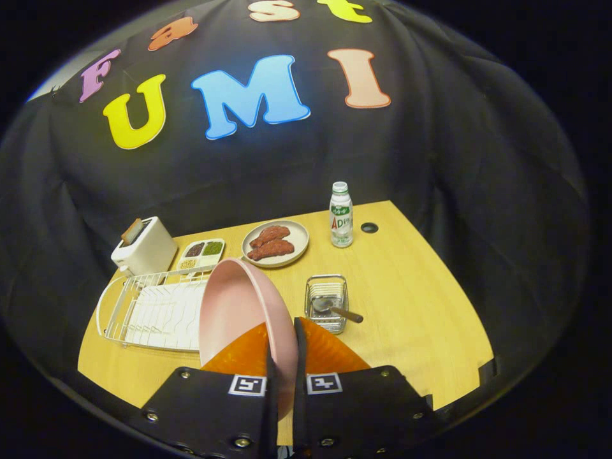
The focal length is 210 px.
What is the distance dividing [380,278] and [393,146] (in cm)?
53.1

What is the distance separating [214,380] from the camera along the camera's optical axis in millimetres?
55

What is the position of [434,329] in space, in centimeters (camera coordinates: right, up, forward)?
(26.2, -22.2, 30.9)

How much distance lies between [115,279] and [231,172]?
674 millimetres

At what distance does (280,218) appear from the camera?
0.774 m

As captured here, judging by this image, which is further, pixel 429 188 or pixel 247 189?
pixel 429 188

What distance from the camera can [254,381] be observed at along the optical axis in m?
0.060

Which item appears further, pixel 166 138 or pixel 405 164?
pixel 405 164

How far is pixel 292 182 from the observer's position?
702mm

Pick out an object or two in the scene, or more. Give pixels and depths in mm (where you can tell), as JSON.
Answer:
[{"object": "white wire dish rack", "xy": [148, 312]}, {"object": "white toaster", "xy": [145, 248], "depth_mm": 474}, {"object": "small wire basket", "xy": [326, 299]}, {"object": "small bottle", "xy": [341, 215], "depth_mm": 507}, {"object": "pink plate", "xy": [237, 306], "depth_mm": 212}, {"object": "wooden table", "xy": [415, 299], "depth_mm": 387}]

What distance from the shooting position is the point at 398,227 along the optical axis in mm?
636

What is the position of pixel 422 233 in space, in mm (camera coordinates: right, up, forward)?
(584, -14, 932)

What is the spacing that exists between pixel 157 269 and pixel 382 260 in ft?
2.150

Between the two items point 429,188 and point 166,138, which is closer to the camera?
point 166,138

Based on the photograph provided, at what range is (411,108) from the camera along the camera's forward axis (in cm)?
55.8

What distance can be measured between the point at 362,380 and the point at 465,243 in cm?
86.5

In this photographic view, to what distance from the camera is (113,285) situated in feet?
1.689

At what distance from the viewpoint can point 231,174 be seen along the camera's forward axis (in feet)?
2.153
